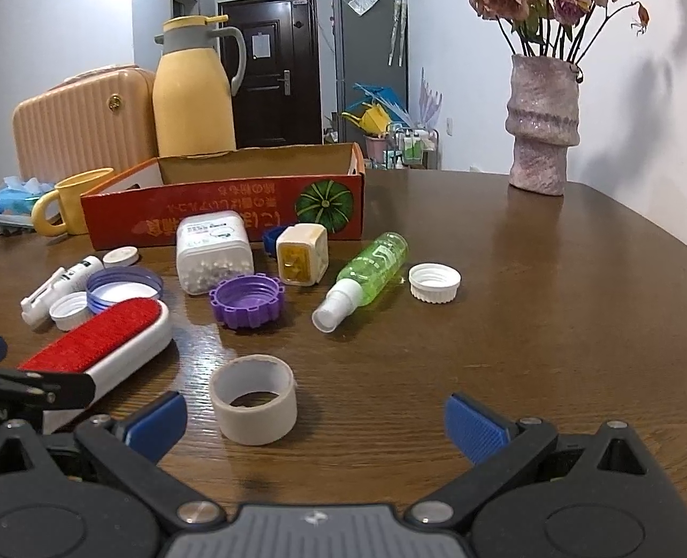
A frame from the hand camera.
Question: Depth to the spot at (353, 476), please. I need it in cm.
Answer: 16.6

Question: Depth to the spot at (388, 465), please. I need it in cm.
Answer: 17.1

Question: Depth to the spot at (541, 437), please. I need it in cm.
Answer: 7.7

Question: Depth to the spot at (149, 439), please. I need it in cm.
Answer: 9.3

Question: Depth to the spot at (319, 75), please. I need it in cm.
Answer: 414.5

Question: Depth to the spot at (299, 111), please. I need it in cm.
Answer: 432.4

